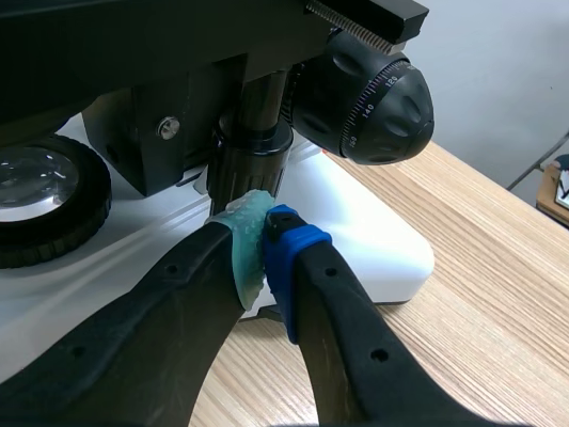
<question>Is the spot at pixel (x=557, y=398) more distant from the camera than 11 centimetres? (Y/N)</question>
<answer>Y</answer>
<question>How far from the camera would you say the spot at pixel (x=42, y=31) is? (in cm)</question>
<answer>6.7</answer>
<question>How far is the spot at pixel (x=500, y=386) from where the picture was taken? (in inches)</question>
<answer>9.4</answer>
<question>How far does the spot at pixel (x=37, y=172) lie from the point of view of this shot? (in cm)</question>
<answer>16.8</answer>
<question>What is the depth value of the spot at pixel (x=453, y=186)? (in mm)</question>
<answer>364</answer>
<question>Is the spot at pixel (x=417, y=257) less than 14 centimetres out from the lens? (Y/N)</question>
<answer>N</answer>
